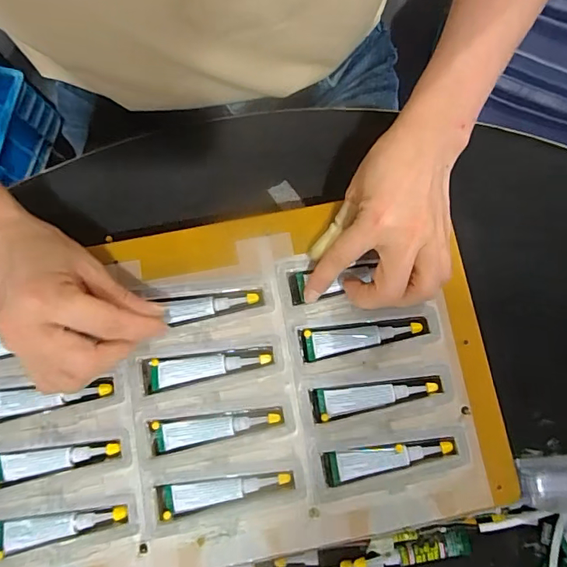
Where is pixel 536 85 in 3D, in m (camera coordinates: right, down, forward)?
(0.302, -0.236, 0.521)

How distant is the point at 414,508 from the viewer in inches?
12.40

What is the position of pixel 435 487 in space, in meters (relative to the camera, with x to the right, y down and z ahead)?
(0.102, 0.133, 0.317)

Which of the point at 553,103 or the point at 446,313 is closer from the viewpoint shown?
the point at 446,313

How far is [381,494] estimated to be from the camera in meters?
0.32

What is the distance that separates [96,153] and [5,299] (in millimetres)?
174

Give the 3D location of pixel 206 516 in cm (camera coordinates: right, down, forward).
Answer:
(-4.9, 15.1, 32.8)

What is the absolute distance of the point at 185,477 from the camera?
0.33 metres

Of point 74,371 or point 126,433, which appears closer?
point 74,371

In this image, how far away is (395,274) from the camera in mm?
287

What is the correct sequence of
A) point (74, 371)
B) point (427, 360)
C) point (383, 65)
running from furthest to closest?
point (383, 65), point (427, 360), point (74, 371)

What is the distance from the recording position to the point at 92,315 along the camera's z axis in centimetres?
28.0

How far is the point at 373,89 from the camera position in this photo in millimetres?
459

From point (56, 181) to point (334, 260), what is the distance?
25.0 cm

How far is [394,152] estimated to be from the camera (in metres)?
0.29

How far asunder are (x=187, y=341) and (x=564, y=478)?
11.28 inches

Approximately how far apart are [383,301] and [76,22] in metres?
0.23

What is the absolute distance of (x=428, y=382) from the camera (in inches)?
12.94

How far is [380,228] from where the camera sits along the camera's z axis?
28.5 cm

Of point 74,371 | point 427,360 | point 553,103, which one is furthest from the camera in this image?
point 553,103

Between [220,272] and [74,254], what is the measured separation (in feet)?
0.31

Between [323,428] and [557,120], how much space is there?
18.72 inches

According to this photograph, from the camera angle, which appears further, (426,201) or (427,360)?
(427,360)
